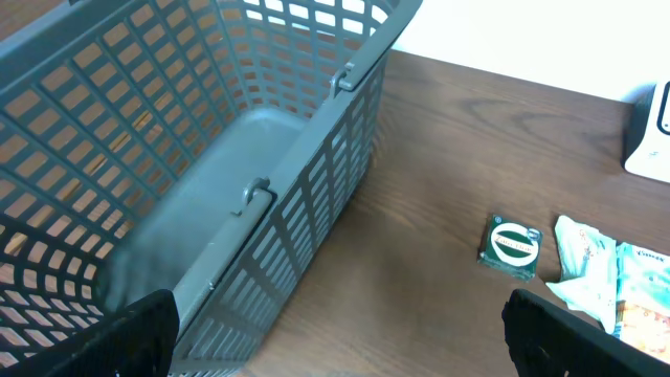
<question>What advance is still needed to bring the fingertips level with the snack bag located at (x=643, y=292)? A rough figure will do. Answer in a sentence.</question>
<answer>Looking down the gripper's axis, the fingertips are behind the snack bag located at (x=643, y=292) by 22 cm.</answer>
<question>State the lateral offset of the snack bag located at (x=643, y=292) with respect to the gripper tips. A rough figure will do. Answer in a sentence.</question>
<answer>The TCP must translate sideways to align with the snack bag located at (x=643, y=292), by 34 cm to the right.</answer>
